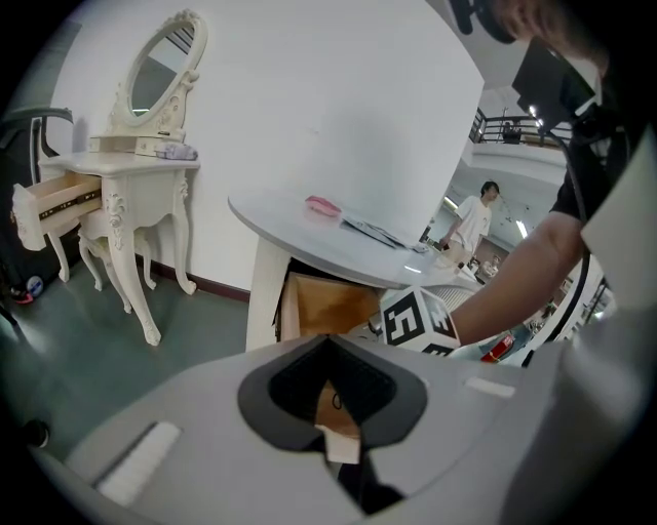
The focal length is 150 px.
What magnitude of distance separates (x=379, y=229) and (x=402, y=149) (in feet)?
1.558

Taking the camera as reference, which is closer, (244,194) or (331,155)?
(244,194)

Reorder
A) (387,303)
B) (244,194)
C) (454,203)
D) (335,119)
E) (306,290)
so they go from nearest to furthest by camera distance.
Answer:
(387,303) < (244,194) < (306,290) < (335,119) < (454,203)

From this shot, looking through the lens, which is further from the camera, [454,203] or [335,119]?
[454,203]

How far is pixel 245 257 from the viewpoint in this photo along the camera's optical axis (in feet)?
2.585

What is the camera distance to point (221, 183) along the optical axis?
1.899 feet

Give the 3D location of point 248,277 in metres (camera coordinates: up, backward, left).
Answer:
(-0.098, -0.852, 0.460)

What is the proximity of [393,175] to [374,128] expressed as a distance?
0.237 m

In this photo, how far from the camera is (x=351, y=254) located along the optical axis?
7.91 inches

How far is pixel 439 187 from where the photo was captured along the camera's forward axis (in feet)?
2.334

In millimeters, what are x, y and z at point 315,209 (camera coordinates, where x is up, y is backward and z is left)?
(127, -372, 29)

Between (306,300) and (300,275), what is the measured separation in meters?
0.071

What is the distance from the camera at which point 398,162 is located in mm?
631

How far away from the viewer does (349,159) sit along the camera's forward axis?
609 mm

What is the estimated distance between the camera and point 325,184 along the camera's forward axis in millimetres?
653

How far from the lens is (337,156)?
0.597 meters

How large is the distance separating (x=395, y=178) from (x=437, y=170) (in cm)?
27.4

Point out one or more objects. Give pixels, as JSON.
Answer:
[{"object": "oval mirror", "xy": [161, 74]}]
